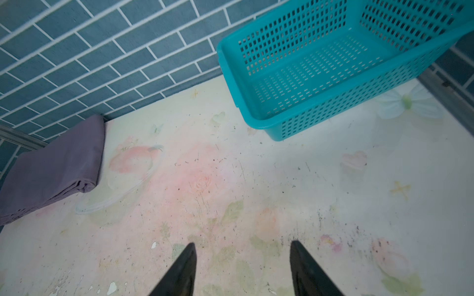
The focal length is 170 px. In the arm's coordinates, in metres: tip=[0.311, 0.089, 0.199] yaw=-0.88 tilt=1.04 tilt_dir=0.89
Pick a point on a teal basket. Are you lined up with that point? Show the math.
Teal basket: pixel (318, 56)
Spot straight below the gripper: (280, 255)
Error right in the image ~ 0.138 m
Error up in the image ~ 0.387 m
Image right, in the arm's axes = (cos(yaw), sin(yaw)) = (cos(-0.88), sin(-0.88)) = (0.637, -0.771)
Image up, in the arm's axes = (-sin(yaw), cos(yaw)) = (0.771, 0.637)
Move = error right * image right + error up * image up = 0.138 * (0.637, -0.771) + 0.387 * (0.771, 0.637) = (0.386, 0.140) m
New position = tip + move = (0.311, 0.089) + (0.386, 0.140) = (0.697, 0.229) m
Distance to move = sqrt(0.386**2 + 0.140**2) = 0.411 m
Lined up (within 0.02 m)? 0.411 >= 0.02, so no
